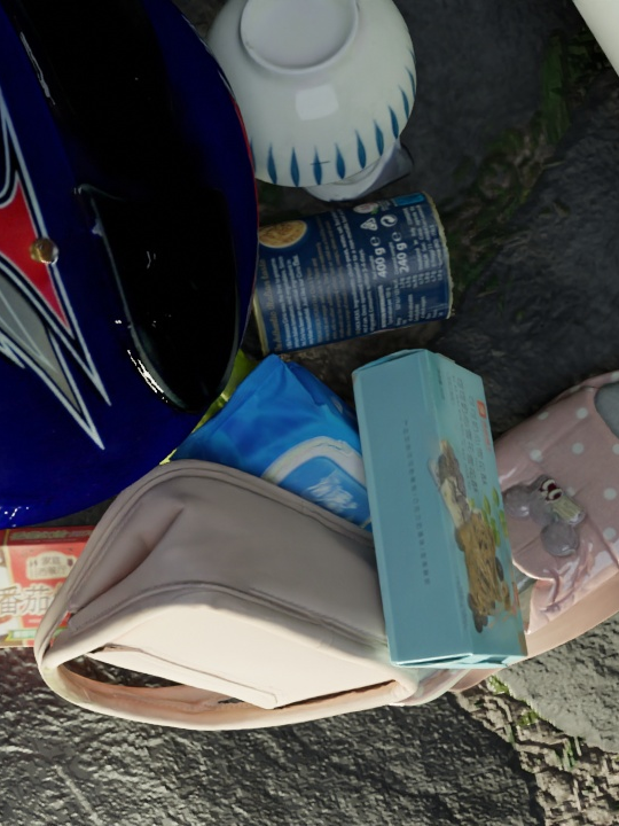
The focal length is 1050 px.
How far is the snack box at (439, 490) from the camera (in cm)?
59.4
